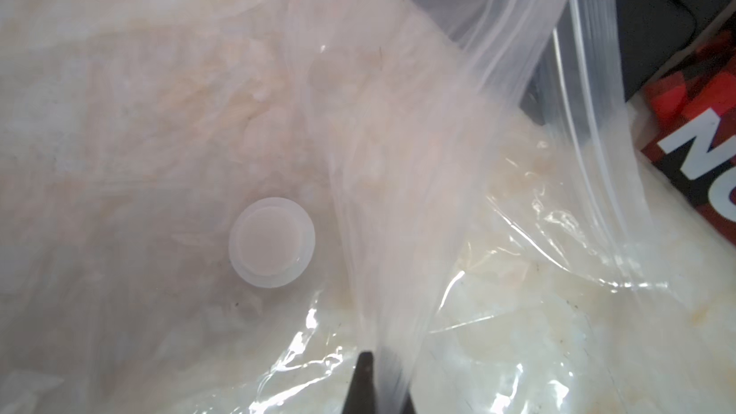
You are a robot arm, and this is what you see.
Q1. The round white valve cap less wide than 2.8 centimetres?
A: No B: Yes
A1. A: No

